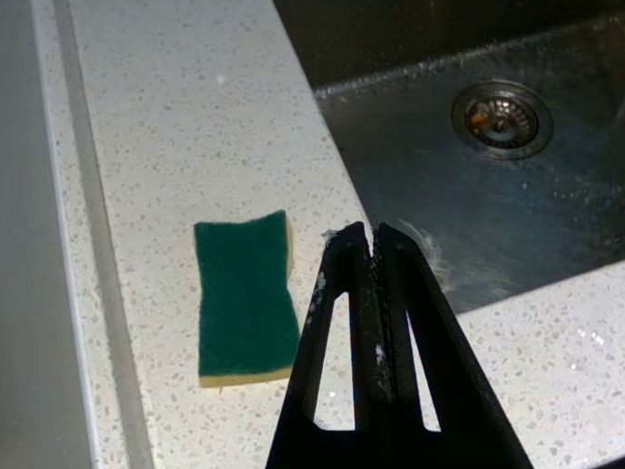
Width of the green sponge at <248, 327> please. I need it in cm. Around 5.2 cm, I'd say.
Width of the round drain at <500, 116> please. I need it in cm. Around 11.9 cm, I'd say.
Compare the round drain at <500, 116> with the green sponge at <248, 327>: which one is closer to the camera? The nearer one is the green sponge.
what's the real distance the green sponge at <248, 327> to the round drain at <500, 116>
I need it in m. roughly 0.504 m
